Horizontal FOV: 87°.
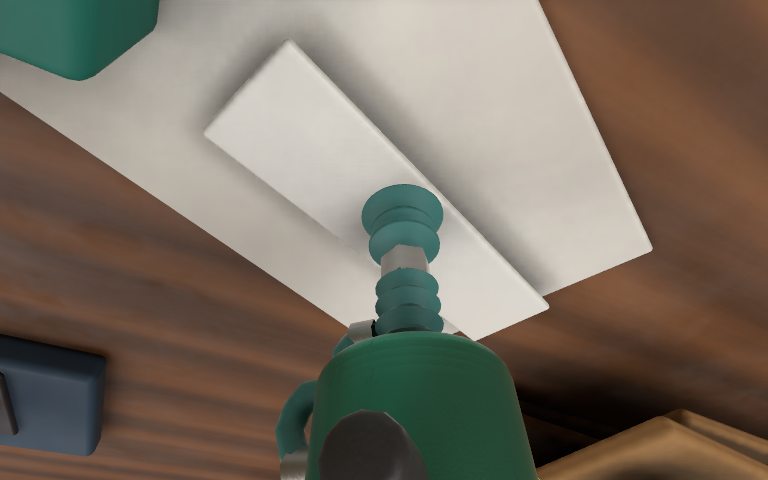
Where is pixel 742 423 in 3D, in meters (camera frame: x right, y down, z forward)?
(0.230, 0.118, 0.261)

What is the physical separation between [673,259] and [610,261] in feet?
0.09

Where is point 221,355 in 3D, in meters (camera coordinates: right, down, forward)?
(-0.080, 0.057, 0.200)

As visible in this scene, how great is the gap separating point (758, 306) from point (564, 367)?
86 mm

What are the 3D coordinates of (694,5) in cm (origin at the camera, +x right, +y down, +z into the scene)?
(7.3, -5.5, 9.6)

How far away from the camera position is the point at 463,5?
0.09 metres

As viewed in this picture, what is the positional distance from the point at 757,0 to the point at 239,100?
12.4 cm

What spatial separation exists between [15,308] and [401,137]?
182 mm

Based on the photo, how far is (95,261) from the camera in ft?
0.51

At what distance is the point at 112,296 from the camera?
0.17 m

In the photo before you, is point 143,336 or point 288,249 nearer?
point 288,249

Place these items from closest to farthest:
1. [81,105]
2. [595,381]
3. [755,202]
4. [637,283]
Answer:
1. [81,105]
2. [755,202]
3. [637,283]
4. [595,381]

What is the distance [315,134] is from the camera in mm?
105

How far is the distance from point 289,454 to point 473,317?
9.7cm

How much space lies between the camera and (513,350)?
0.654 feet

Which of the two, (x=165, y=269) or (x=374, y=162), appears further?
(x=165, y=269)

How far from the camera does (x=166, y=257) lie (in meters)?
0.15

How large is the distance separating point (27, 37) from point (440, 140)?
90 mm

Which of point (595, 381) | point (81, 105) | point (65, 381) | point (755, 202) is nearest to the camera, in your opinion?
point (81, 105)

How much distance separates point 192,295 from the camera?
168mm

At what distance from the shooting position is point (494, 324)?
6.41 inches

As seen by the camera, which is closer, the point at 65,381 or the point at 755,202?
the point at 755,202

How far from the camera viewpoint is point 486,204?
133mm
